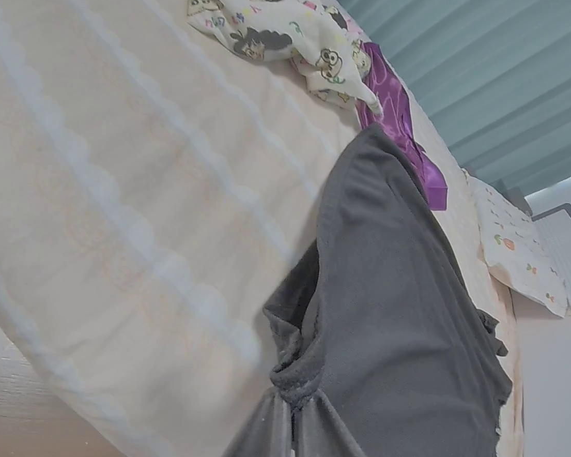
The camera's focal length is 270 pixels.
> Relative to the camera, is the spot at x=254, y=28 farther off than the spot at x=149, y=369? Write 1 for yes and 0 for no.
1
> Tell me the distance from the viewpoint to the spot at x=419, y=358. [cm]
about 22.8 centimeters
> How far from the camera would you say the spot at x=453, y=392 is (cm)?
about 25.2 centimeters
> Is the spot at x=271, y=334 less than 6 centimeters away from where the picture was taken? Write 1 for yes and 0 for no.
0
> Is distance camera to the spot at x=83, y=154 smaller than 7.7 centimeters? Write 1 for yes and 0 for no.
0
